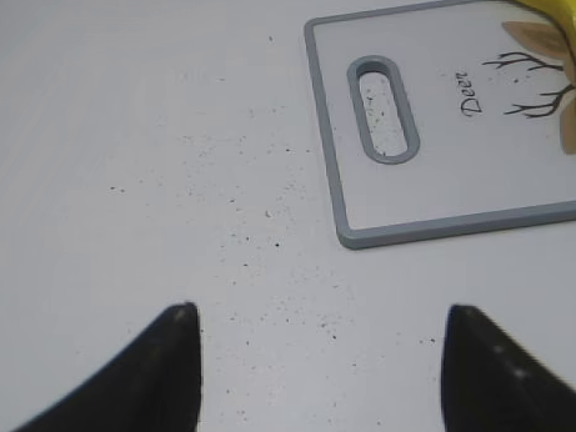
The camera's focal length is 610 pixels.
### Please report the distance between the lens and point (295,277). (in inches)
13.7in

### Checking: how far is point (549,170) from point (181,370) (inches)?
12.5in

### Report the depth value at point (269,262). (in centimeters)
35.4cm

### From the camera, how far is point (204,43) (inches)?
18.6in

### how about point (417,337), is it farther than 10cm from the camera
yes

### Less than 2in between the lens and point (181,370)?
no

